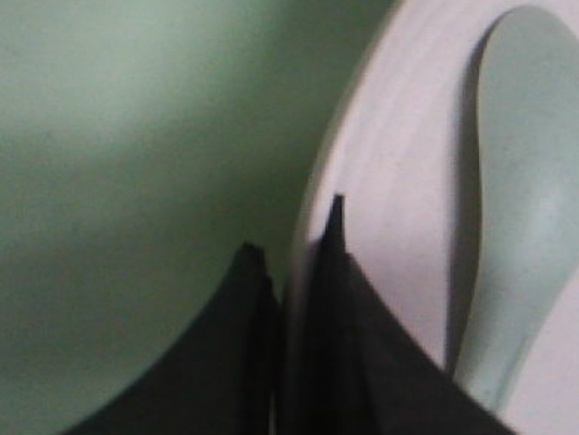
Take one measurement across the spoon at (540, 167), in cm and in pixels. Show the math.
True span ≈ 8.0 cm
Endpoints: (525, 354), (553, 15)
Span in pixels = √((553 - 525)² + (354 - 15)²) = 340 px
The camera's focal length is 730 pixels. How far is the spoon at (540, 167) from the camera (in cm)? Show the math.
Distance = focal length · true span / span in pixels = 730 · 8.0 / 340 = 17.2 cm
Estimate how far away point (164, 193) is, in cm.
15.4
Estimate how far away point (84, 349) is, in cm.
14.2
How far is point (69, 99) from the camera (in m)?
0.144
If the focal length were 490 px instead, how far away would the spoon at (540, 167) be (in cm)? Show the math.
Distance = focal length · true span / span in pixels = 490 · 8.0 / 340 = 11.5 cm
